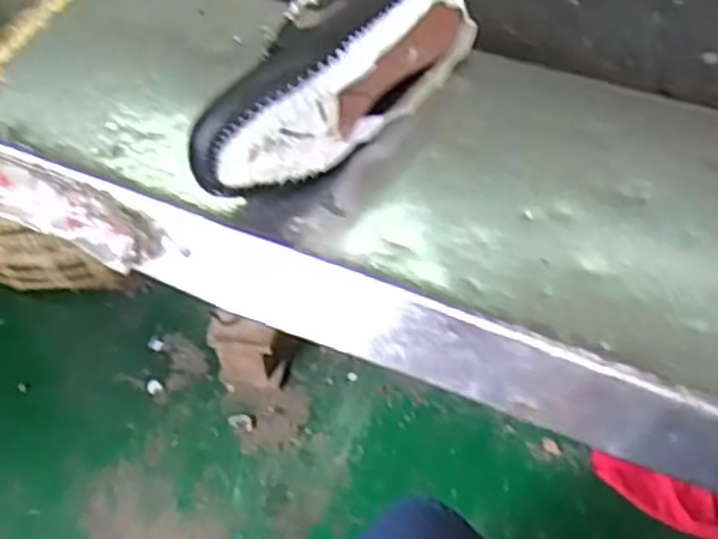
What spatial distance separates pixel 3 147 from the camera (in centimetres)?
55.4

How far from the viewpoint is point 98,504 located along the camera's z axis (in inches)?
43.30

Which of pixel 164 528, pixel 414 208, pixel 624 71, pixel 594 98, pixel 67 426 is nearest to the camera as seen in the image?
pixel 414 208

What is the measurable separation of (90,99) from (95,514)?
69.4cm

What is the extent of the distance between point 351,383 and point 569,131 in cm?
76.1

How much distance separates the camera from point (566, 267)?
47.4 centimetres

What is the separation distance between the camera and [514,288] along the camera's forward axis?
0.464 m

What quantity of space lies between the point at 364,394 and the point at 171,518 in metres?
0.323

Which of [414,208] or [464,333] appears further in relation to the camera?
[414,208]

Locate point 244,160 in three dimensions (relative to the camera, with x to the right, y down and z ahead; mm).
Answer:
(-66, -63, 470)

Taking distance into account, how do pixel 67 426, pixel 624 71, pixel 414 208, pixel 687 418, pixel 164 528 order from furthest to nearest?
1. pixel 67 426
2. pixel 164 528
3. pixel 624 71
4. pixel 414 208
5. pixel 687 418

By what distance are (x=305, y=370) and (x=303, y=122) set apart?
0.811 m

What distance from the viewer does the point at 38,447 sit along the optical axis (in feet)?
3.862

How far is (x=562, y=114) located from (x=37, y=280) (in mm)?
1017

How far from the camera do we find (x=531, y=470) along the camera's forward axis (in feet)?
3.761

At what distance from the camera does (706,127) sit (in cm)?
53.2

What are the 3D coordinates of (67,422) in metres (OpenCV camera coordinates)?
(-0.430, 0.225, 1.206)

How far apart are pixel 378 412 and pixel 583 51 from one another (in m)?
0.677

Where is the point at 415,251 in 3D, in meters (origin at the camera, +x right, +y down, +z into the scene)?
(0.033, -0.010, 0.482)

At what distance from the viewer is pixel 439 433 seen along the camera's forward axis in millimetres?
1177

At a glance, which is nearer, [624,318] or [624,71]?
[624,318]

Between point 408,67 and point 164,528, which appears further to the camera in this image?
point 164,528

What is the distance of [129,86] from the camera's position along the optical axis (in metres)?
0.590
